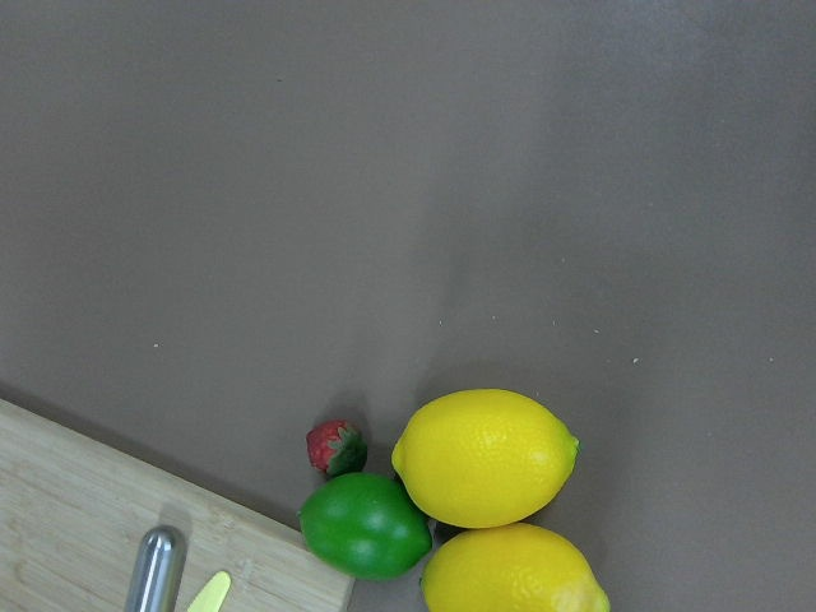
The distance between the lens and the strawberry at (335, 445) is 32.4 cm.
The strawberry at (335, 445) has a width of 3.1 cm.
